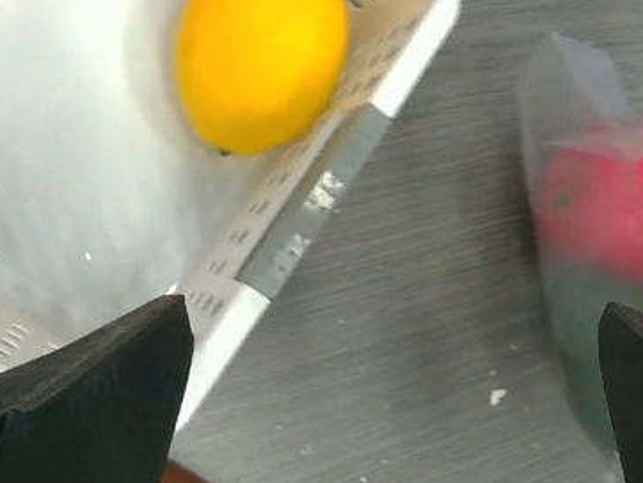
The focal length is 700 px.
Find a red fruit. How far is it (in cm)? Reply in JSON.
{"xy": [629, 217], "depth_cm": 30.7}
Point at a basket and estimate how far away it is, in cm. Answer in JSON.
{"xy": [31, 190], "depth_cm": 28.0}
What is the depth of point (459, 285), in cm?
36.1
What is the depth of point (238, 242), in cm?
27.9
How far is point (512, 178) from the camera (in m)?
0.375
